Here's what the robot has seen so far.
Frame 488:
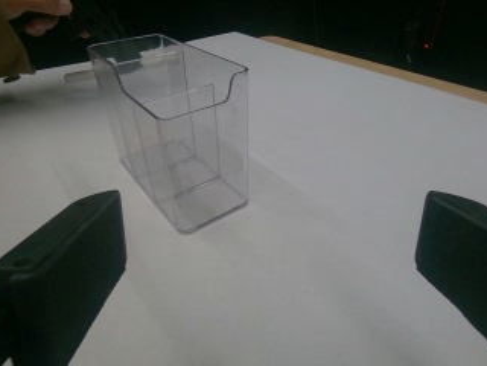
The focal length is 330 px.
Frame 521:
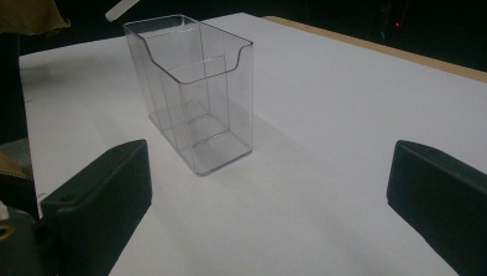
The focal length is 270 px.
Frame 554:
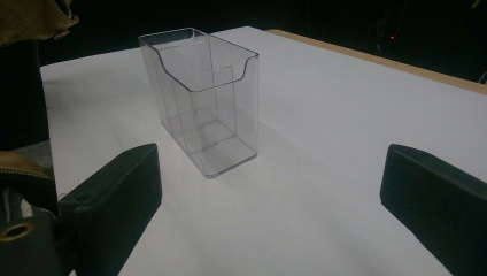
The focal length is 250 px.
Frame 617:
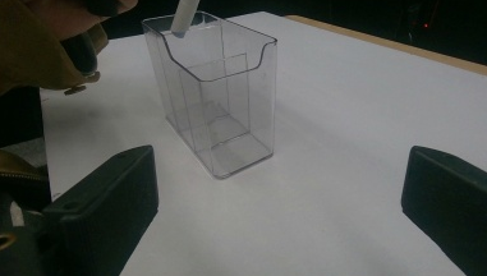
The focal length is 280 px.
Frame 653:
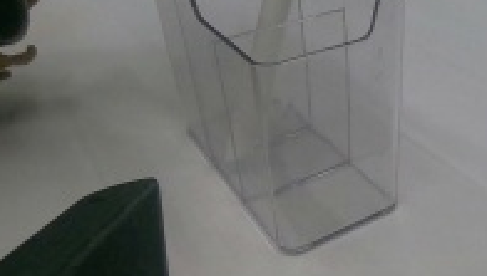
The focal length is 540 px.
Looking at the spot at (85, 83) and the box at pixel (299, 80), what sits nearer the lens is the box at pixel (299, 80).
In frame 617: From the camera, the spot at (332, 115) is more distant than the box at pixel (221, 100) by 116 mm.
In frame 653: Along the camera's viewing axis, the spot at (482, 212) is 228 mm out.
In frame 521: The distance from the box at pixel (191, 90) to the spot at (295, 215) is 115 mm.
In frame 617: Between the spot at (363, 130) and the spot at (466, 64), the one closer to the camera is the spot at (363, 130).
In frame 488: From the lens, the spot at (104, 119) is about 378 mm away.
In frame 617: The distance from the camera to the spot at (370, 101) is 324 mm.
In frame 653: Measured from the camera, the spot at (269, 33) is 219 mm away.
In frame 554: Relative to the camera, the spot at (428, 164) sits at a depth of 73 mm.
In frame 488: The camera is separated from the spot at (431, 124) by 359 mm.
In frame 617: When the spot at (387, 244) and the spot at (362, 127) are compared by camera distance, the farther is the spot at (362, 127).
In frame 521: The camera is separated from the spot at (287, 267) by 166 mm.
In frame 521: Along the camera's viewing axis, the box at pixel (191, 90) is 179 mm out.
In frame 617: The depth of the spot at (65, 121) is 314 mm.
